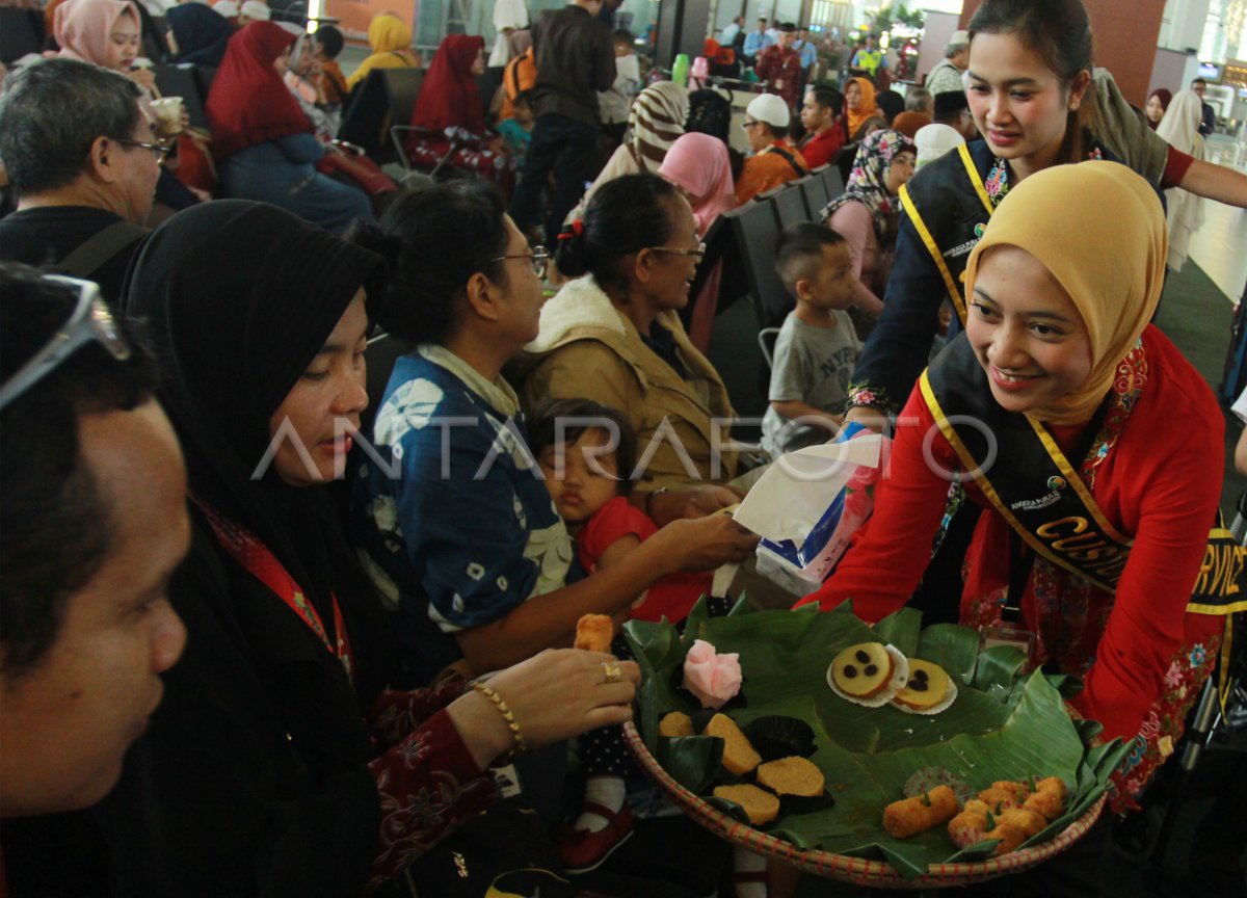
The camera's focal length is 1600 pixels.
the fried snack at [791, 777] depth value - 1.63 m
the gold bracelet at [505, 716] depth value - 1.64 m
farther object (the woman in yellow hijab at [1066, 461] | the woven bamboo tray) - The woman in yellow hijab
